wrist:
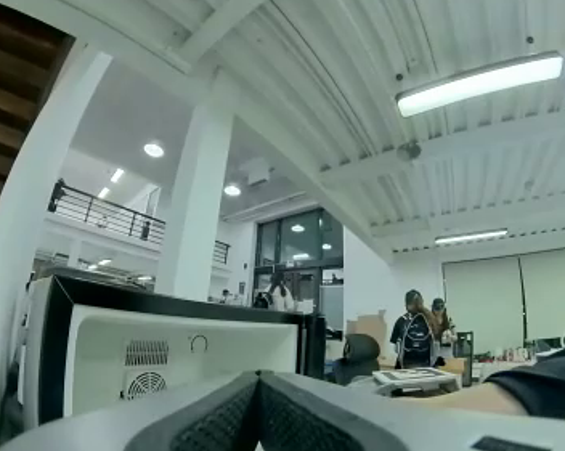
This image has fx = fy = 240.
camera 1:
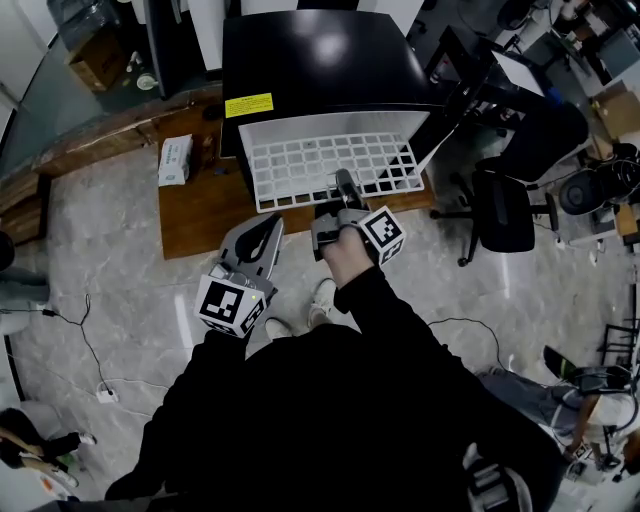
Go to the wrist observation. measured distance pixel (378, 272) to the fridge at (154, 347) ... 5.2 m
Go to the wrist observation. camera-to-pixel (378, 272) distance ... 5.0 m
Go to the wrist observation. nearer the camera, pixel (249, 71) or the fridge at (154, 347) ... the fridge at (154, 347)
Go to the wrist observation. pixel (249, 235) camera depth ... 5.1 m
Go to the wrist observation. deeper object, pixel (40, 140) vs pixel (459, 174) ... pixel (459, 174)
